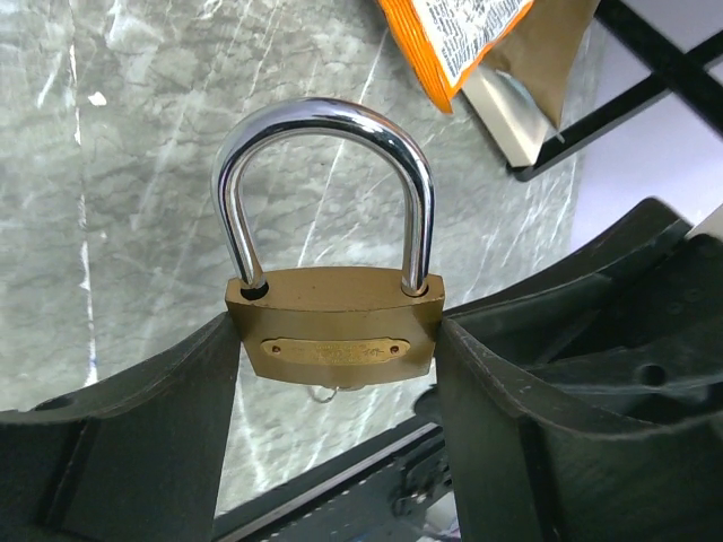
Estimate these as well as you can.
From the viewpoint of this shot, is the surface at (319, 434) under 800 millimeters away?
yep
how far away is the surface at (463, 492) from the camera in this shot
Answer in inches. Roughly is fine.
That's 4 inches.
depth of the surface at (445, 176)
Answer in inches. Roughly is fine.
Depth: 15 inches.
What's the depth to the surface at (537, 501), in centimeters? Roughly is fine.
About 6 centimeters from the camera.
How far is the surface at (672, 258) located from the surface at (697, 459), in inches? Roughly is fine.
roughly 6 inches
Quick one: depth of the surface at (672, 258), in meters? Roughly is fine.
It's roughly 0.17 meters from the lens.
